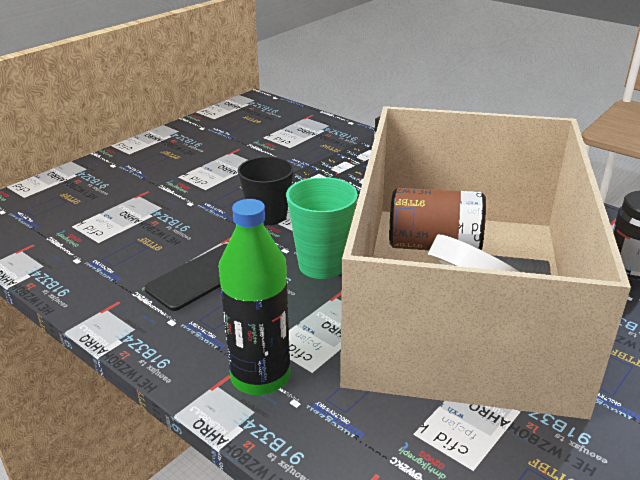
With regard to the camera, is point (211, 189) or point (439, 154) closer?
point (439, 154)

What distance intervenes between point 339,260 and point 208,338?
0.661ft

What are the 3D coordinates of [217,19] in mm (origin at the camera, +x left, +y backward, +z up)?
(200, -1339, 431)

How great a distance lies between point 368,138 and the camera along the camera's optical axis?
4.177 ft

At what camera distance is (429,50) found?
4.46m

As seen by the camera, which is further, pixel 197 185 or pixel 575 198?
pixel 197 185

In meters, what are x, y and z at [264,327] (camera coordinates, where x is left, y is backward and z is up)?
(0.056, -0.685, -0.087)

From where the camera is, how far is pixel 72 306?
0.86 m

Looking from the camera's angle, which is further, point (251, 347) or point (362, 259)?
point (251, 347)

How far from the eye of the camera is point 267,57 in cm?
435.8

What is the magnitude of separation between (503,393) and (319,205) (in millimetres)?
356

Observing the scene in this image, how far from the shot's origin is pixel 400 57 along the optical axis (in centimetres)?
434.6

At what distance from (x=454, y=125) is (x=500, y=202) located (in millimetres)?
140

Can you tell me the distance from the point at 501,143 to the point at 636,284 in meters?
0.26

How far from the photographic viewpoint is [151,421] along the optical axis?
1.62 m

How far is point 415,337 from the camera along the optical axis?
686 millimetres

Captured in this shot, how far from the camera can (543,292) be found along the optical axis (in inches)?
24.80
